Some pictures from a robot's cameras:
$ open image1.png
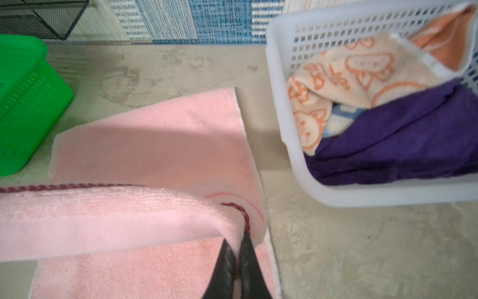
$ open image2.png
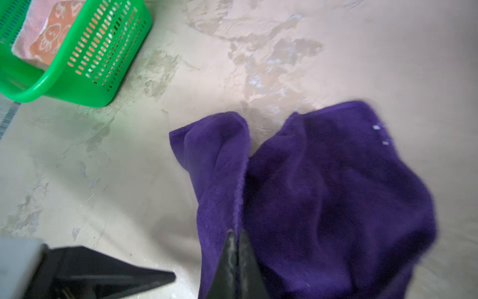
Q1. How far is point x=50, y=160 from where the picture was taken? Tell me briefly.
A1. Around 32.0 cm.

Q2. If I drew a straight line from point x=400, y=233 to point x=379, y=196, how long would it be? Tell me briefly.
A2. About 2.8 cm, straight-line.

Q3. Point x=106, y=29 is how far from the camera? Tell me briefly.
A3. Maybe 24.7 cm.

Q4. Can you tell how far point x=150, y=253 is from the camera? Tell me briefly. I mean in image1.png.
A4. Maybe 23.4 cm.

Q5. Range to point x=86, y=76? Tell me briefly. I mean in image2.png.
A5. About 24.7 cm.

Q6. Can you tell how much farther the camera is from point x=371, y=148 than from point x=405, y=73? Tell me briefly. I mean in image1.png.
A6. By about 3.9 cm.

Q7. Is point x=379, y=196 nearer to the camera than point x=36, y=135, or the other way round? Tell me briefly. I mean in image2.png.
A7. That would be point x=379, y=196.

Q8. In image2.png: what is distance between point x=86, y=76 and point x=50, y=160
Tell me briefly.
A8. They're about 19.4 cm apart.

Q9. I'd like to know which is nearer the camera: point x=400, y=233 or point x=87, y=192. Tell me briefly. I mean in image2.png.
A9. That's point x=400, y=233.

